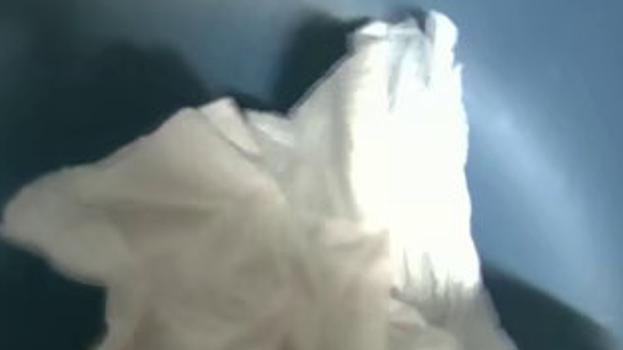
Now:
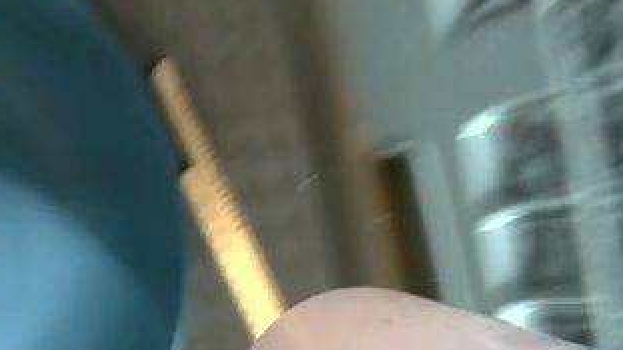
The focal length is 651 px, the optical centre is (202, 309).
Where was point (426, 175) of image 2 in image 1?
out of view
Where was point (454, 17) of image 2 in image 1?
out of view
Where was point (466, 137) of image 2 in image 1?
out of view
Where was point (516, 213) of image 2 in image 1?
out of view
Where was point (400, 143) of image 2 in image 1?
out of view
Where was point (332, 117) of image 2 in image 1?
out of view
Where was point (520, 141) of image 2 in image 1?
out of view
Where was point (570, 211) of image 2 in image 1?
out of view
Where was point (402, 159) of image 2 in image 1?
out of view
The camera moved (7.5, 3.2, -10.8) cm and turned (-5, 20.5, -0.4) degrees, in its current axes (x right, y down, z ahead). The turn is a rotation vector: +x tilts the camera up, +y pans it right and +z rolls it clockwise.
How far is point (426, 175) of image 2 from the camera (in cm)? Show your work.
Same point in image 1: out of view, so can't triangulate
Depth by eye ~ 28.7 cm
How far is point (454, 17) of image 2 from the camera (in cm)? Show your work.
Same point in image 1: out of view, so can't triangulate
Depth by eye ~ 25.5 cm
